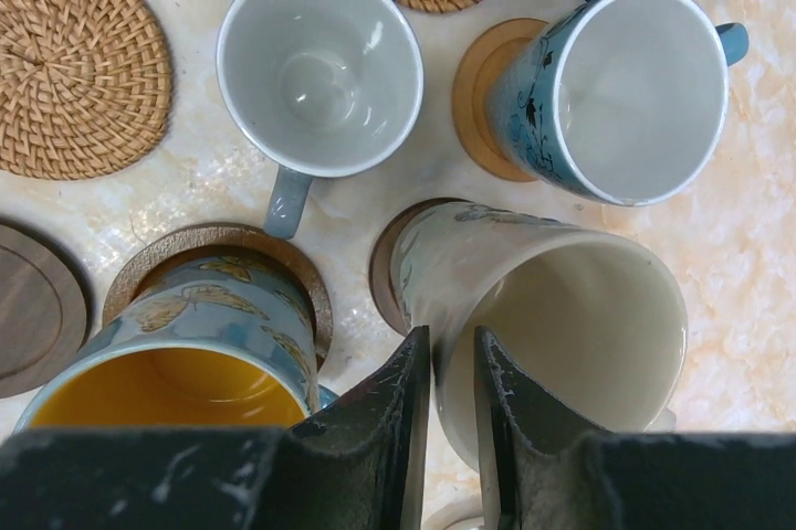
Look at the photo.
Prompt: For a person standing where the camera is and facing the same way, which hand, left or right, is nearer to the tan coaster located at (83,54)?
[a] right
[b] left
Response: [b]

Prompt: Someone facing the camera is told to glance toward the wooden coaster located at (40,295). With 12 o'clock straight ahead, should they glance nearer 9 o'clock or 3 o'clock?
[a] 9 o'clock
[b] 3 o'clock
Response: [b]

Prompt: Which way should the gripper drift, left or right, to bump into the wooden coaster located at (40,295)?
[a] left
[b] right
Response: [a]

